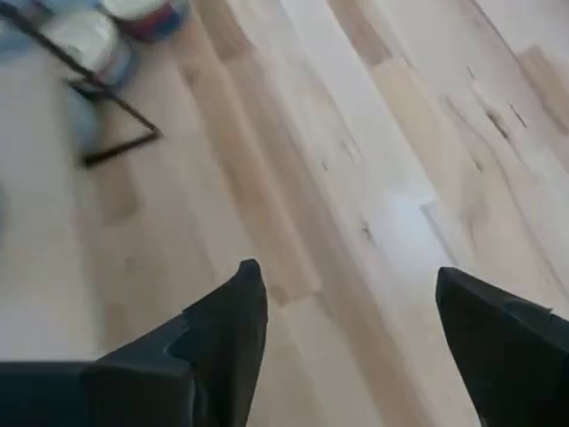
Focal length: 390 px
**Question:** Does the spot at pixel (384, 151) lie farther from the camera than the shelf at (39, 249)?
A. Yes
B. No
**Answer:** A. Yes

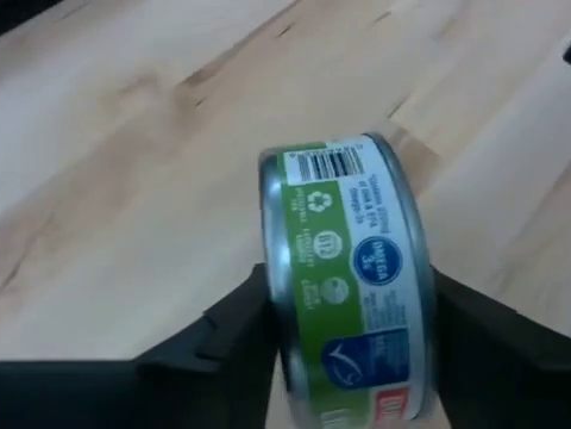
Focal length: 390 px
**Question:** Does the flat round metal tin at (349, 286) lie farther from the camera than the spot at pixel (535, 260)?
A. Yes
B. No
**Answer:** B. No

